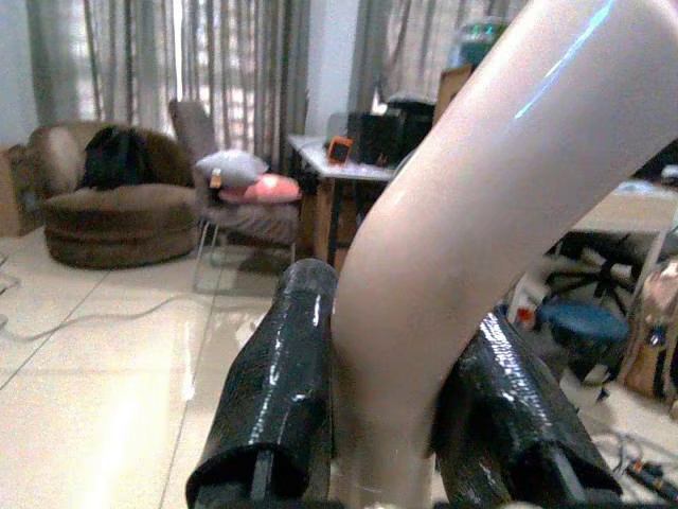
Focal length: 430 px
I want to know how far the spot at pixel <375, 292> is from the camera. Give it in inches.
2.4
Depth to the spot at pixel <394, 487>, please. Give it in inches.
3.1
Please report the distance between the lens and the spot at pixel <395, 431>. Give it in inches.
2.7
